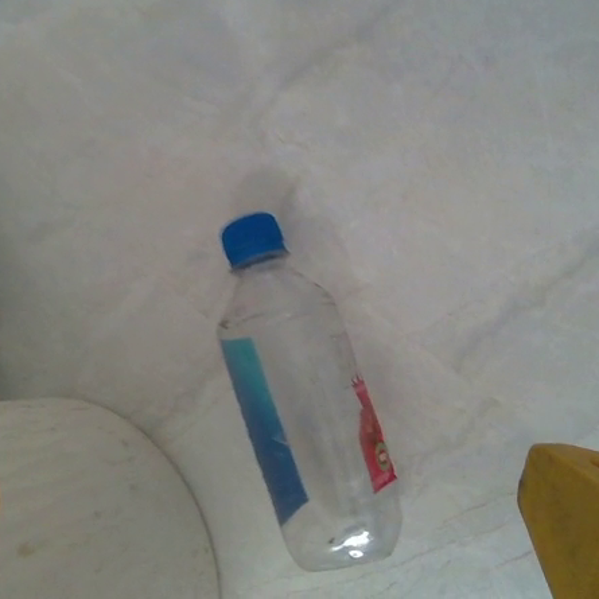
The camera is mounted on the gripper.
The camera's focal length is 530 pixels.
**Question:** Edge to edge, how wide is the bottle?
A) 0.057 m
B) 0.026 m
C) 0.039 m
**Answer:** A) 0.057 m

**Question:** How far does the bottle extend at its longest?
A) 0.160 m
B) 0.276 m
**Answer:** A) 0.160 m

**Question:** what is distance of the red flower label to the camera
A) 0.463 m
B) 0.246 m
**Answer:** B) 0.246 m

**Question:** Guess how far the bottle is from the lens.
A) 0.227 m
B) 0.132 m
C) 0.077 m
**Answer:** A) 0.227 m

